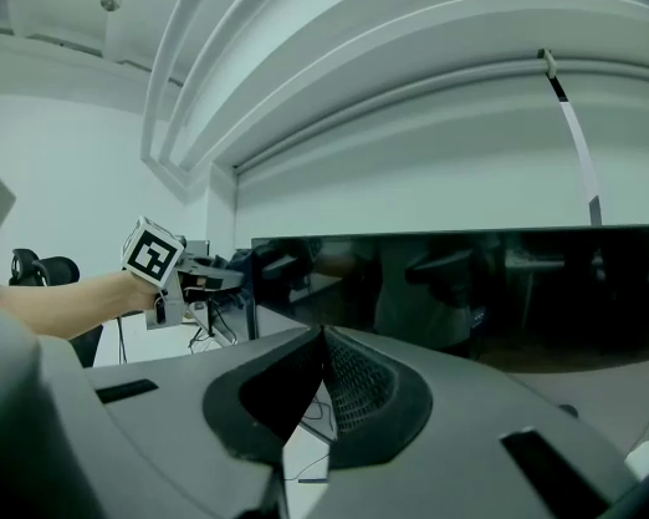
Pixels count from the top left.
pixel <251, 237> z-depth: 112.5 centimetres
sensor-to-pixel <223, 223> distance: 121.6 centimetres
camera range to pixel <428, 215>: 51.2 centimetres
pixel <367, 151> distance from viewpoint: 61.7 centimetres
